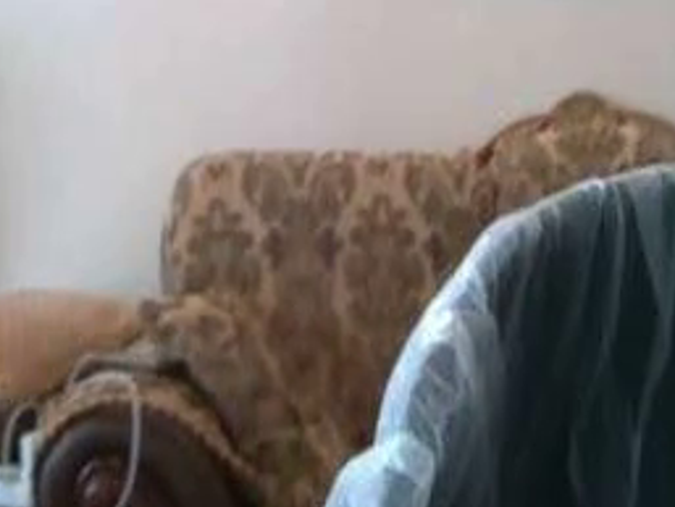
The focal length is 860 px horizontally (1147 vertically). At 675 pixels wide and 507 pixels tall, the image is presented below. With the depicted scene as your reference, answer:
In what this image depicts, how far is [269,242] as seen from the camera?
191.6 cm

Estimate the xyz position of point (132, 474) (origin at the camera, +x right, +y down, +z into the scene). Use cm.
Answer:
(-31.5, 25.3, 129.7)

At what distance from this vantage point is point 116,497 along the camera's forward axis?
4.250ft

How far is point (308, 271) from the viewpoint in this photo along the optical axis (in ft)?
6.270

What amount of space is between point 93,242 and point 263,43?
23.19 inches

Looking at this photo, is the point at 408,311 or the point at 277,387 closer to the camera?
the point at 277,387

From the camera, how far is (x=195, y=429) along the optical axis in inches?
53.29

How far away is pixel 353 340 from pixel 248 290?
248 millimetres

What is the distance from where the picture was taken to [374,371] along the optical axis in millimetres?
1890

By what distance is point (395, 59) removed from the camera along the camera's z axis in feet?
7.312

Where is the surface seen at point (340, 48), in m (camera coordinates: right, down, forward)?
(0.004, -0.398, 2.223)

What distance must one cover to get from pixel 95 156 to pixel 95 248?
7.02 inches

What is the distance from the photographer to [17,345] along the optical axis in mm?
1740

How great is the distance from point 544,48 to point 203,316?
1.171 metres

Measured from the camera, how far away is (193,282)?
1.903 m

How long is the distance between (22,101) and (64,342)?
0.654 metres

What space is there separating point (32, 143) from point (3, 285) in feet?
0.941

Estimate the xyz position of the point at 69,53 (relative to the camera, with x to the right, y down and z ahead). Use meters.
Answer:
(-0.691, -0.385, 2.200)

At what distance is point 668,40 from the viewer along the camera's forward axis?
88.54 inches
